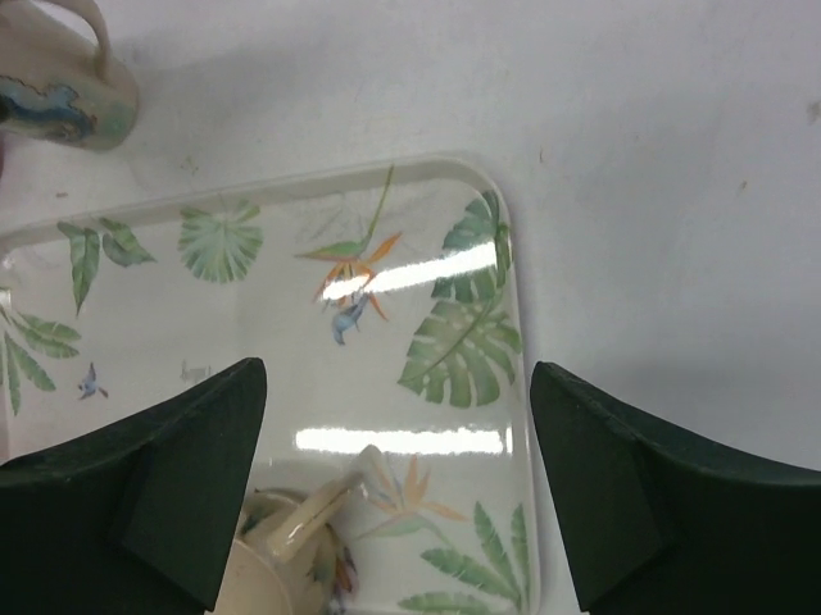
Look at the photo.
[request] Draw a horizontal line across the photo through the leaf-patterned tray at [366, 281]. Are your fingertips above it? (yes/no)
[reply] no
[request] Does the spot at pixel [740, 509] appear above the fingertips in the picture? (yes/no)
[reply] no
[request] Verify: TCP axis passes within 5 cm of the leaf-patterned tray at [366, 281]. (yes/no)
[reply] no
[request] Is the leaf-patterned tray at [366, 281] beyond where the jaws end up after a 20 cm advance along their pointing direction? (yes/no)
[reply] no
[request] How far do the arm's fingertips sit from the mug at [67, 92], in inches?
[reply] roughly 13.0 in
